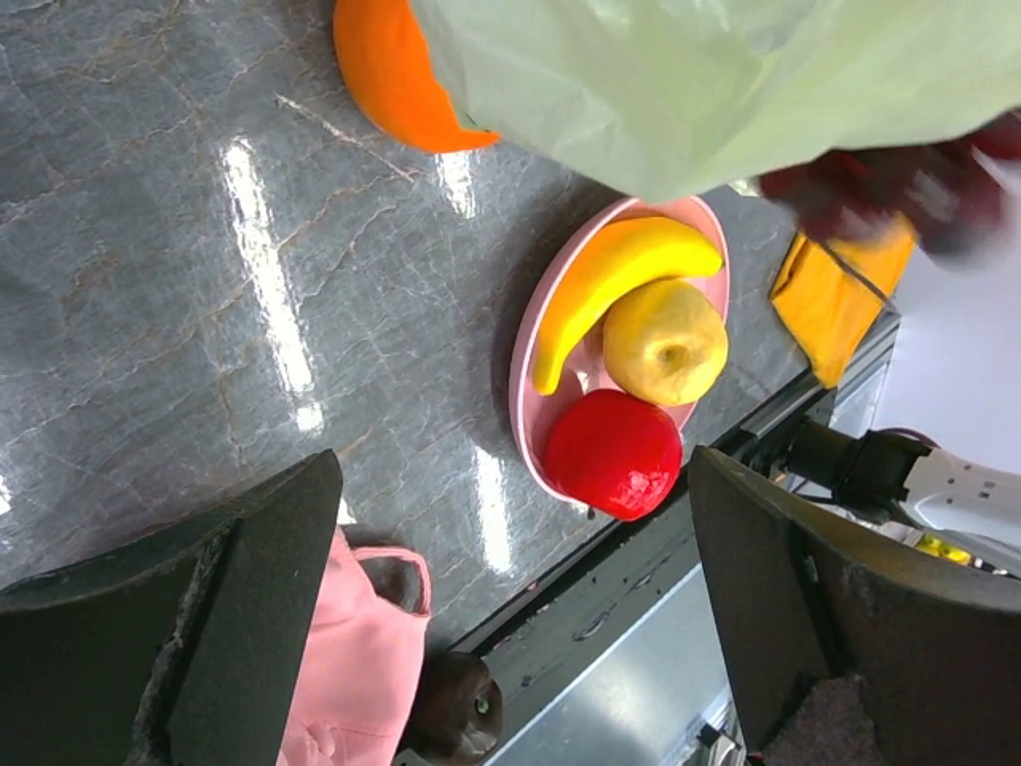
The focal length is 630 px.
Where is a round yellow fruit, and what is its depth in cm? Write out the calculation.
Pixel: (664, 334)
Opposite edges: (629, 292), (699, 397)
Apparent span = sqrt((699 - 629)^2 + (397 - 292)^2) = 126 px
Real span: about 7.2 cm
Distance from the camera = focal length * real span / apparent span = 630 * 7.2 / 126 = 36.0 cm
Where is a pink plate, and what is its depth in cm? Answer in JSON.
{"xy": [533, 414], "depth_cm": 35.9}
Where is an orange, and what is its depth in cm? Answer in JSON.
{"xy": [391, 83], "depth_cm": 19.5}
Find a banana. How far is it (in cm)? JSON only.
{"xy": [640, 251], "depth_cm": 32.6}
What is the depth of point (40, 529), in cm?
21.6
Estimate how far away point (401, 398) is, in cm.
30.5
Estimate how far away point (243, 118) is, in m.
0.214
